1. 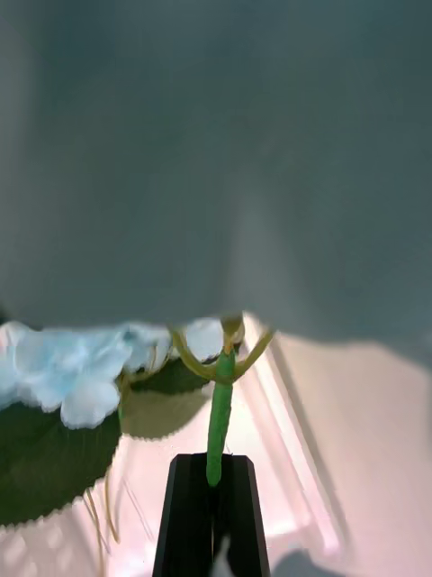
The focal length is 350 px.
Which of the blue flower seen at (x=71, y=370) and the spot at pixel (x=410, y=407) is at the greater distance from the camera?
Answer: the spot at pixel (x=410, y=407)
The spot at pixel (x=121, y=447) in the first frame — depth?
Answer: 346 millimeters
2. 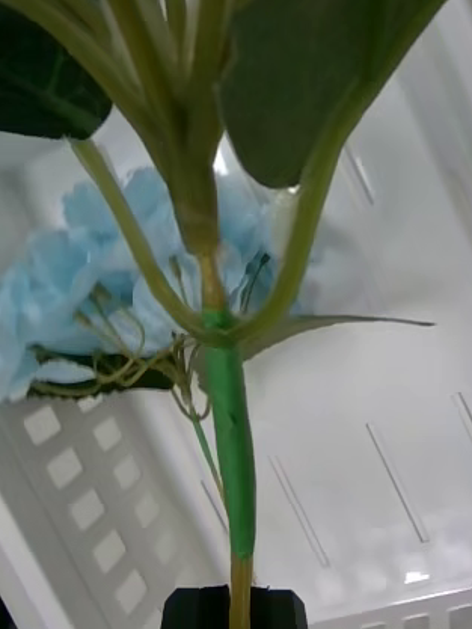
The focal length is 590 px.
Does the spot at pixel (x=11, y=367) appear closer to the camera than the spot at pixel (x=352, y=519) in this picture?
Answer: yes
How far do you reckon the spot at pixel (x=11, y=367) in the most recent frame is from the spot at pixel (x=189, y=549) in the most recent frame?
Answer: 168 millimeters
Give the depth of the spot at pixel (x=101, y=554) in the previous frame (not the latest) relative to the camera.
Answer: 360 millimeters
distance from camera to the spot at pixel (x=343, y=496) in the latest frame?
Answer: 328 millimeters
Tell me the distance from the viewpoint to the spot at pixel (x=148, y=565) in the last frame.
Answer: 328 millimeters
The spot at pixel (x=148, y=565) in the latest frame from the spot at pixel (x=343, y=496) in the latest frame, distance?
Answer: 114 millimeters
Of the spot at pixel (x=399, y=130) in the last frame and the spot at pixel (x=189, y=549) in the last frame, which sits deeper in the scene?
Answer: the spot at pixel (x=189, y=549) in the last frame
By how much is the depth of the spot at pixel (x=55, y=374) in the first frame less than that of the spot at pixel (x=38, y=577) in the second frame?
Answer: 59 millimeters
